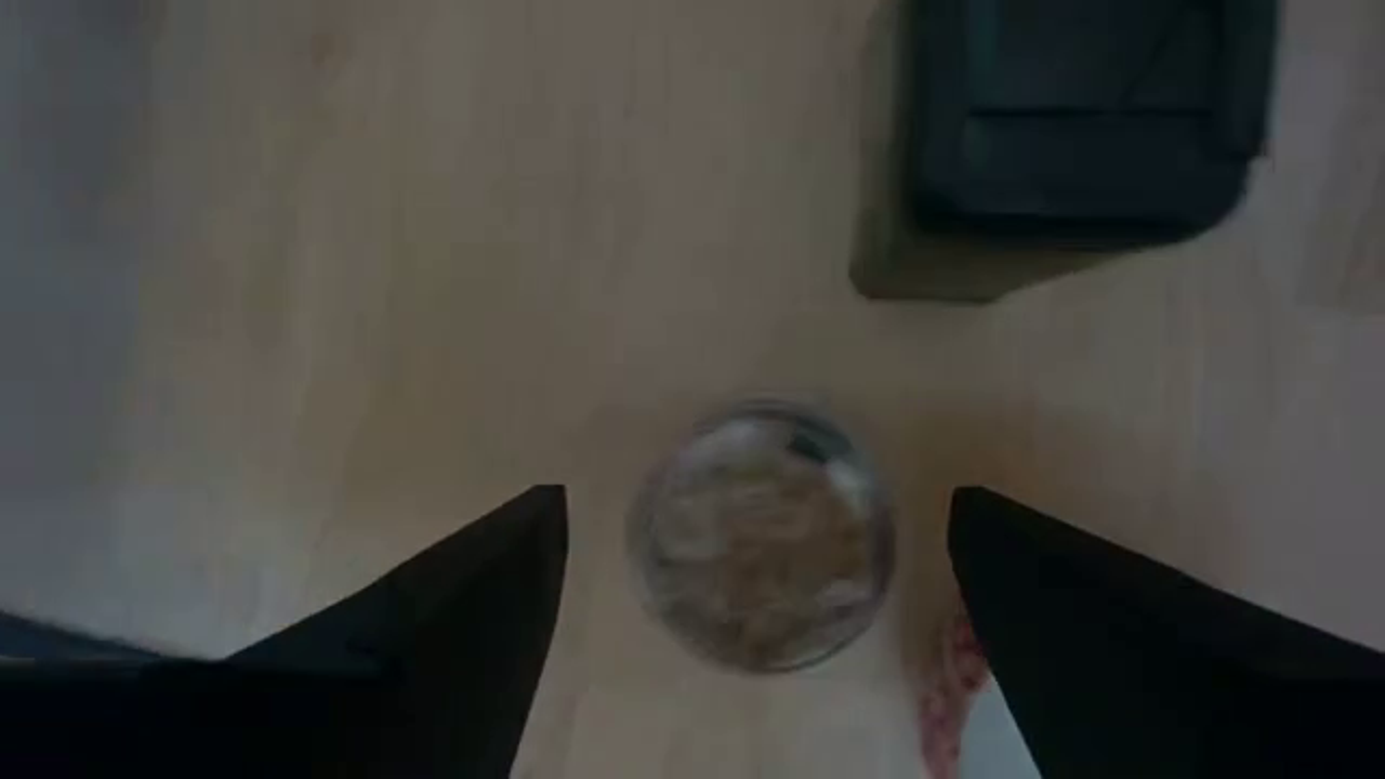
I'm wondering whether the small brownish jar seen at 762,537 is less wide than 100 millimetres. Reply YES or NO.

YES

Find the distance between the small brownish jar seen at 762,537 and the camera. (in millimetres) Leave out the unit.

150

